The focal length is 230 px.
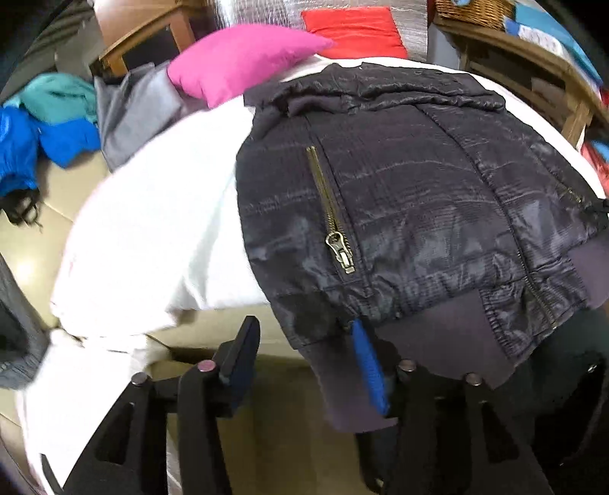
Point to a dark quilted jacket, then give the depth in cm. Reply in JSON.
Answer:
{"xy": [411, 198], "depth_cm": 16.8}

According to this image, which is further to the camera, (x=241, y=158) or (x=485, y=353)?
(x=241, y=158)

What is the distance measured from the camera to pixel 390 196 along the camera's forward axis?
6.91 inches

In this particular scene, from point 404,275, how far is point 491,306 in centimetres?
7.7

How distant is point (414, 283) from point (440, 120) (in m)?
0.247

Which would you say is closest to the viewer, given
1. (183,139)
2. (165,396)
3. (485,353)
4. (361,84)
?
(165,396)

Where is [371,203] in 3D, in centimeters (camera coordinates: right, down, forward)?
(5.5, -4.6, 17.9)

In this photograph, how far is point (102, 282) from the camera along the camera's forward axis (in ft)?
0.911

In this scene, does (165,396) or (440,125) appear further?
(440,125)

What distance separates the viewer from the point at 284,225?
0.196 m

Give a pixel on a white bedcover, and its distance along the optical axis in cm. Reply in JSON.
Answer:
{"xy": [160, 228], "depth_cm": 26.5}

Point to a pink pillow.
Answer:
(243, 57)

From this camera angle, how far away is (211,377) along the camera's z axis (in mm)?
70

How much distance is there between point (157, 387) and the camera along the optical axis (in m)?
0.065

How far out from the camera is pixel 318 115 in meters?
0.283

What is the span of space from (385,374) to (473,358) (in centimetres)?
10.3

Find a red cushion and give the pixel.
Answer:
(353,30)

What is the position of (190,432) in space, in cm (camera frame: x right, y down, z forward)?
(-3.0, 4.5, 4.4)

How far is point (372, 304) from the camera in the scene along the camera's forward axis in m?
0.157

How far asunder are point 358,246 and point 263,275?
7.8 centimetres

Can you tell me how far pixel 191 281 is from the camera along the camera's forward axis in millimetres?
219
